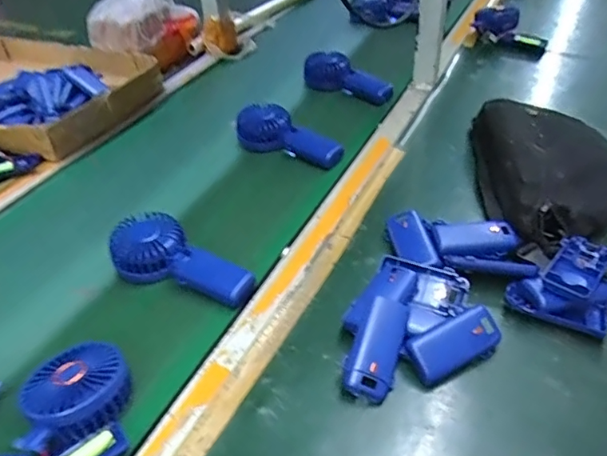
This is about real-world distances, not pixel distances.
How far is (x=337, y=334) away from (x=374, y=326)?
58 mm

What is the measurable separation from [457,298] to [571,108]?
0.656 metres

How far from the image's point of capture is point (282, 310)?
535 mm

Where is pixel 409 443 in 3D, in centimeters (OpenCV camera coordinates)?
(9.0, 18.3, 42.7)

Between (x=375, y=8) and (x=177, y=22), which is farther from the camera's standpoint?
(x=375, y=8)

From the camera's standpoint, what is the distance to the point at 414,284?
1.707ft

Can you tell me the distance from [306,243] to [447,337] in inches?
8.30

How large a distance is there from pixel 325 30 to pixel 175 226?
3.131ft

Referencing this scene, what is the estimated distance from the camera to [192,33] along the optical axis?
111.1 cm

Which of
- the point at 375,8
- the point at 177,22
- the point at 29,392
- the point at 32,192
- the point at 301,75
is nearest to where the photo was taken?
the point at 29,392

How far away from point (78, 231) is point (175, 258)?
8.05 inches

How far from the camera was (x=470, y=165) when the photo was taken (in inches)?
29.47

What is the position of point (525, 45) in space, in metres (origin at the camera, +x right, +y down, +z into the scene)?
(0.484, -0.397, 1.092)

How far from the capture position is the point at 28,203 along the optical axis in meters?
0.723

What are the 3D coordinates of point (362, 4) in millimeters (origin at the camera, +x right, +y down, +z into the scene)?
(154, -586, 1316)

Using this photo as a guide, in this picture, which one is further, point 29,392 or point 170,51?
point 170,51

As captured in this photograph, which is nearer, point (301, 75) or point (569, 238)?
point (569, 238)

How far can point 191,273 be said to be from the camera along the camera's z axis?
562mm

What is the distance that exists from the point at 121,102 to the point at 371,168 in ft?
1.511

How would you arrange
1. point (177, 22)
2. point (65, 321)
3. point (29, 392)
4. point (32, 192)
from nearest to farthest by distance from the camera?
point (29, 392) < point (65, 321) < point (32, 192) < point (177, 22)

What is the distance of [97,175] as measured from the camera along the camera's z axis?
0.802 metres

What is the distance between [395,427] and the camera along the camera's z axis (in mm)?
440

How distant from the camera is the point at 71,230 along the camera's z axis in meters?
0.694
